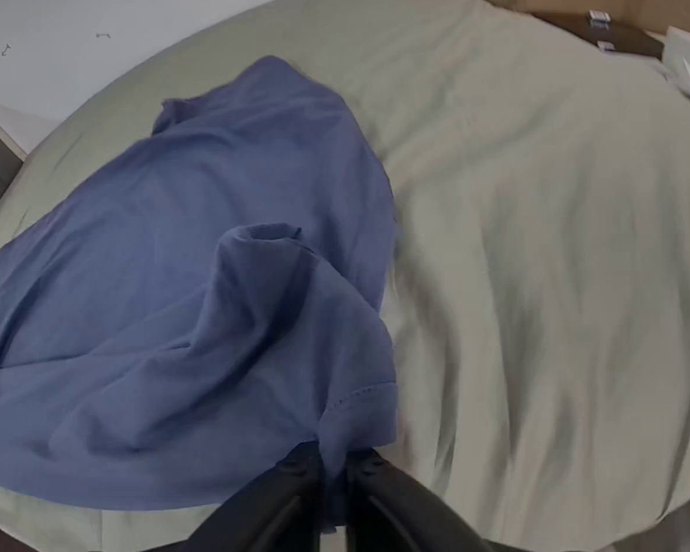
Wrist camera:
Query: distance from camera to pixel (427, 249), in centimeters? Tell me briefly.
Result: Seen from the camera, pixel (427, 249) lies at a depth of 18.1 cm.
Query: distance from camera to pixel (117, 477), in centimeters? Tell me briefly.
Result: Seen from the camera, pixel (117, 477) lies at a depth of 13.4 cm.
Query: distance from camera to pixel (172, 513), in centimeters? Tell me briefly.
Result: Seen from the camera, pixel (172, 513) lies at a depth of 13.3 cm.
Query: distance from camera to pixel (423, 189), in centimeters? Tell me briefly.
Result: Seen from the camera, pixel (423, 189) lies at a depth of 20.5 cm.
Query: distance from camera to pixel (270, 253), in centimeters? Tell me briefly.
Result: Seen from the camera, pixel (270, 253) lies at a depth of 15.0 cm.
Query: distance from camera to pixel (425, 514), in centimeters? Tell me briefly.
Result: Seen from the camera, pixel (425, 514) lies at a depth of 6.1 cm.
